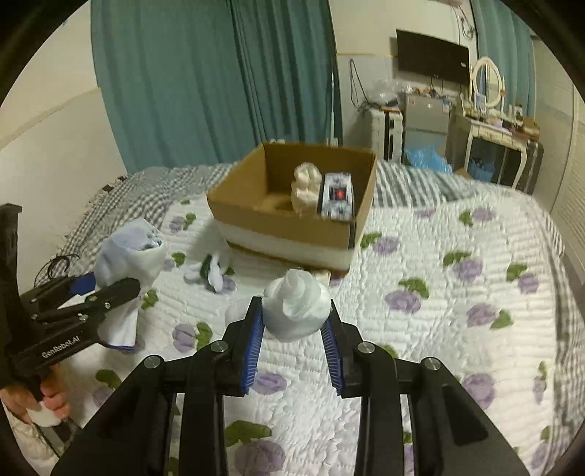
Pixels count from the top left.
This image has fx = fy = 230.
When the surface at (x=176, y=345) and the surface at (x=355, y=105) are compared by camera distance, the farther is the surface at (x=355, y=105).
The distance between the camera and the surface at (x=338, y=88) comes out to 1.7 meters.
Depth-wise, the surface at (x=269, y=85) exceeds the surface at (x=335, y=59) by 0.3 meters.
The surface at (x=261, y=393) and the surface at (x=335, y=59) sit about 2.3 meters from each other.
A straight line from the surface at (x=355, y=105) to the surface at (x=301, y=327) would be 2.2 meters long.
